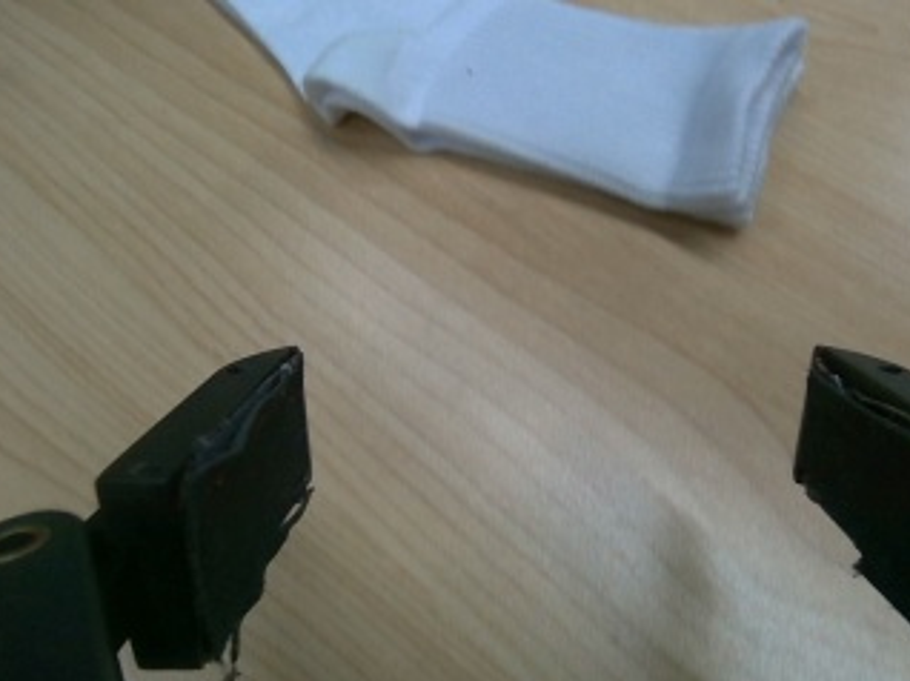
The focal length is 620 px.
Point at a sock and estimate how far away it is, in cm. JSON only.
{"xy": [605, 98], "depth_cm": 19.7}
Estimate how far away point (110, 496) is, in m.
0.062
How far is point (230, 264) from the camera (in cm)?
18.5
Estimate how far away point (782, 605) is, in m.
0.134
